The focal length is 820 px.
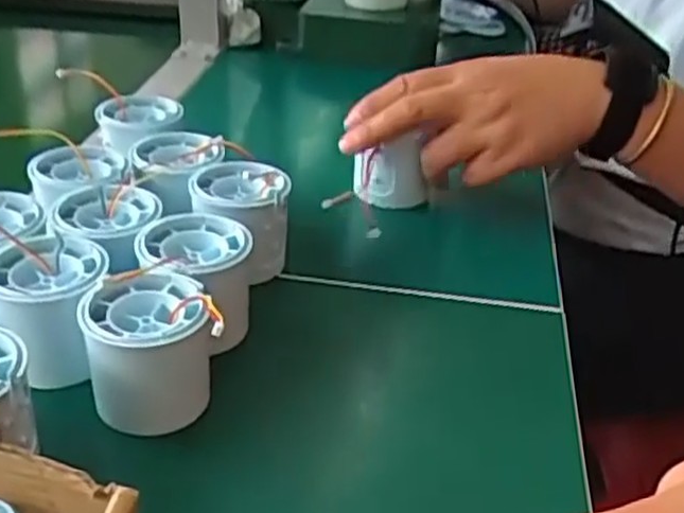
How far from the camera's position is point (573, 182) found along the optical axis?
761mm

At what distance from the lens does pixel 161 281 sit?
1.198 feet

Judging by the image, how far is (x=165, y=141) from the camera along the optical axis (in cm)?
49.5

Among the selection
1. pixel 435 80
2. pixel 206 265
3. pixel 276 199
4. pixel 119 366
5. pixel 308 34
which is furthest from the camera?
pixel 308 34

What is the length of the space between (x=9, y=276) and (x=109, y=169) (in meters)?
0.119

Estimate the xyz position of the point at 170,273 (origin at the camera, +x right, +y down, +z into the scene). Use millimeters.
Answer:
(-77, 8, 367)

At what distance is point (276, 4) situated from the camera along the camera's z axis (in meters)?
0.807

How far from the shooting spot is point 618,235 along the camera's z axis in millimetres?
779

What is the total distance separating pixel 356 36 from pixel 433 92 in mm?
288

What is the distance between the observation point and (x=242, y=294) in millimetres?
409

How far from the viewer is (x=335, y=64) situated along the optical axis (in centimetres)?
78.5

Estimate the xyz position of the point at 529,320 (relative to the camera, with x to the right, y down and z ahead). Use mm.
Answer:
(104, 35, 455)

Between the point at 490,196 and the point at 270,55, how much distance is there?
0.376 meters

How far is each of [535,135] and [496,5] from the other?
500 mm

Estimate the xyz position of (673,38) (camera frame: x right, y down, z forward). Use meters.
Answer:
(0.260, -0.171, 0.651)

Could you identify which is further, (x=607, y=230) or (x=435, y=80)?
(x=607, y=230)

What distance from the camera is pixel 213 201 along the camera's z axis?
430 mm

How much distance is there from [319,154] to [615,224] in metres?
0.287

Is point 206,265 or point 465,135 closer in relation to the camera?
point 206,265

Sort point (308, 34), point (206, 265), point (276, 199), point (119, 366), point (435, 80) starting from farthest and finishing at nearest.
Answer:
point (308, 34), point (435, 80), point (276, 199), point (206, 265), point (119, 366)

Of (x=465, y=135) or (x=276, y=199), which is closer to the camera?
(x=276, y=199)

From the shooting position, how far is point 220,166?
0.469 metres

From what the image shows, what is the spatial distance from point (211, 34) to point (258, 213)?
0.428 m
